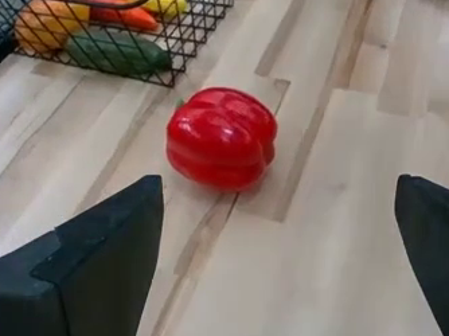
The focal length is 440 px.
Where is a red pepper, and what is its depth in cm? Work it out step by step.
Position in the image: (221, 128)
Edges: (173, 114), (270, 162)
Apparent size = sqrt((270 - 173)^2 + (162 - 114)^2) = 108 px
Physical size: about 8.4 cm
Distance from the camera = focal length * physical size / apparent size = 440 * 8.4 / 108 = 34.2 cm
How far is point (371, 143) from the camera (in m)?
0.379
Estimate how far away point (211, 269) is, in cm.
32.2
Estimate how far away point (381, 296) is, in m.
0.292
